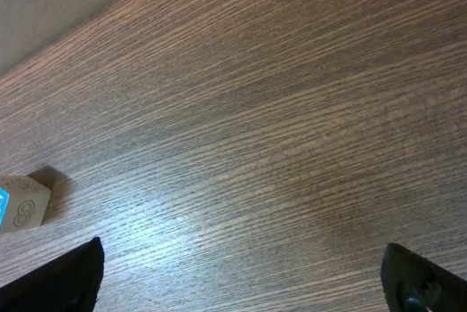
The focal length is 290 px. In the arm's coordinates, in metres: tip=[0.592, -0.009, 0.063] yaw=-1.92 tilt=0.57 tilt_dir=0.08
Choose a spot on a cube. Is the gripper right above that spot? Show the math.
Cube: at (11, 199)
Spot straight below the gripper: (275, 223)
Gap right in the image ≈ -0.160 m
Gap up in the image ≈ 0.011 m
Image right, in the arm's axes = (cos(yaw), sin(yaw)) = (cos(-1.92), sin(-1.92)) = (-0.342, -0.940)
Image up, in the arm's axes = (-sin(yaw), cos(yaw)) = (0.940, -0.342)
Move = gap right * image right + gap up * image up = -0.160 * (-0.342, -0.940) + 0.011 * (0.940, -0.342) = (0.065, 0.147) m
New position = tip + move = (0.592, -0.009) + (0.065, 0.147) = (0.657, 0.138) m
Distance to move = sqrt(0.065^2 + 0.147^2) = 0.161 m
Lined up (within 0.02 m)? 0.161 >= 0.02, so no
